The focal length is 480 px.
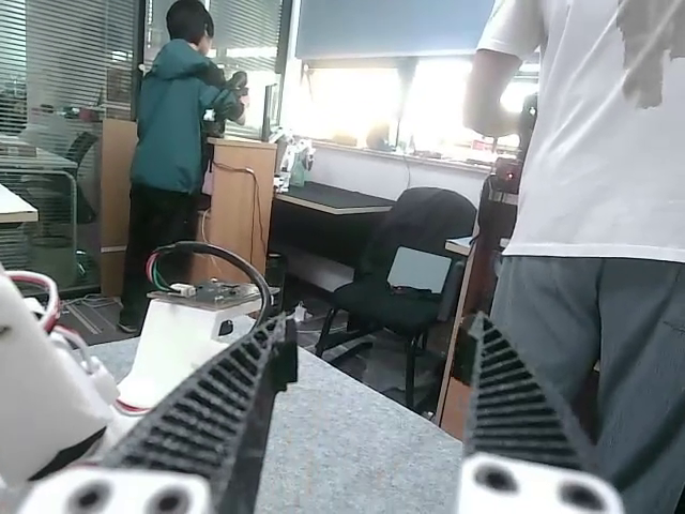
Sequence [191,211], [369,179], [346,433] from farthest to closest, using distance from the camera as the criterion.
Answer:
[369,179] > [191,211] > [346,433]

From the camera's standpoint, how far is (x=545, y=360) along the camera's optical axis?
67.3cm

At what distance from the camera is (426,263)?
1.767 meters

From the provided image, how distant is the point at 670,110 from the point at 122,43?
218.8cm

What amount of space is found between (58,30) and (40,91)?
259 mm

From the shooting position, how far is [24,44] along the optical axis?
6.259ft

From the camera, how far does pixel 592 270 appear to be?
0.622 meters

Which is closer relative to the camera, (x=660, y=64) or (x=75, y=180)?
(x=660, y=64)

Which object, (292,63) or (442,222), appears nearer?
(442,222)

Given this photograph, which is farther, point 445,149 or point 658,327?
point 445,149

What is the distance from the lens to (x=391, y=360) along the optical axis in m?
2.009

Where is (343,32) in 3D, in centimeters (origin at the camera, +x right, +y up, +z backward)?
(3.6, 101.4, -226.0)

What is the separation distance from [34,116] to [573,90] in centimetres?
207.2

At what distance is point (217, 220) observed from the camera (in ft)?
5.929

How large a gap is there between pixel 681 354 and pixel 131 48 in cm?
229.8

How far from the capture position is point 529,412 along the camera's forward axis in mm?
85

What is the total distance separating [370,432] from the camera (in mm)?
525

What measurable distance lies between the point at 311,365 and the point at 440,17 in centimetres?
174.1

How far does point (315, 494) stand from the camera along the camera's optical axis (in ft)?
1.410

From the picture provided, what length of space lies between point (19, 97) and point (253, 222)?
1.058m

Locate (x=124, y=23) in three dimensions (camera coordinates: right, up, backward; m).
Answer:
(-0.915, 0.992, -2.119)

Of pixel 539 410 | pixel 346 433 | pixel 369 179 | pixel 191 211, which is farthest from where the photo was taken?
pixel 369 179

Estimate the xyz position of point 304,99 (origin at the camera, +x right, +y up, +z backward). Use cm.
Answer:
(-16.0, 79.6, -254.1)
